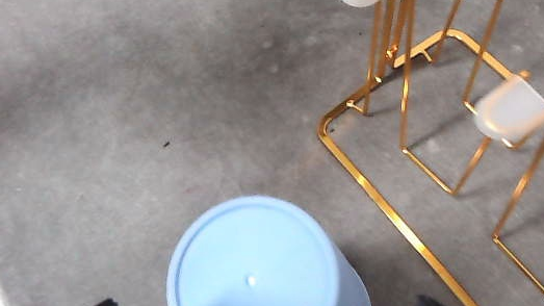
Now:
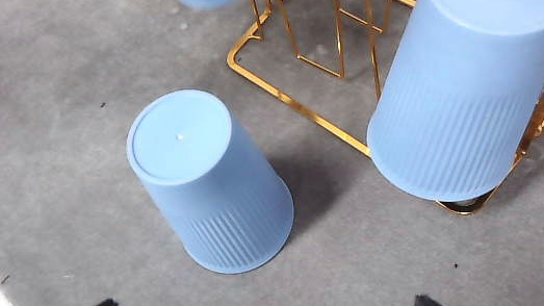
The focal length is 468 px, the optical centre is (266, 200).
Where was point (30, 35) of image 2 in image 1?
[98, 31]
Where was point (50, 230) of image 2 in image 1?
[83, 286]
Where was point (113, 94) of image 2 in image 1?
[180, 134]
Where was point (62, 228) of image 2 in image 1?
[97, 288]
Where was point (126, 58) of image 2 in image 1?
[202, 92]
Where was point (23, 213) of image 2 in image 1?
[57, 256]
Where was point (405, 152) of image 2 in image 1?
out of view
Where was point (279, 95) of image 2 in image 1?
[371, 191]
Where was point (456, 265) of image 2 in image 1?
out of view
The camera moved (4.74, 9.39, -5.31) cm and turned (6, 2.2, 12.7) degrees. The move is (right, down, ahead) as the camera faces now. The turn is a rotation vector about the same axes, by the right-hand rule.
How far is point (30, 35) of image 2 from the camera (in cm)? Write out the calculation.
In image 1: (98, 31)
Lens distortion: small
Corrected for the turn = (98, 31) rotated by (-6, -2.2, -12.7) degrees = (55, 124)
Disparity in y = 124 - 35 = 89 px
Pixels from centre = 124 - 200 = -76 px
Depth = (focal length * move down - pixels from centre * move ahead) / disparity = (468 * 9.39 - (-76) * (-5.31)) / 89 = (4394.52 - 403.56) / 89 = 3990.96 / 89 = 44.8 cm
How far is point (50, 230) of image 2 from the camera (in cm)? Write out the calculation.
In image 1: (83, 286)
Lens distortion: small
Corrected for the turn = (83, 286) rotated by (-6, -2.2, -12.7) degrees = (86, 382)
Disparity in y = 382 - 230 = 152 px
Pixels from centre = 382 - 200 = 182 px
Depth = (focal length * move down - pixels from centre * move ahead) / disparity = (468 * 9.39 - 182 * (-5.31)) / 152 = (4394.52 - (-966.42)) / 152 = 5360.94 / 152 = 35.3 cm
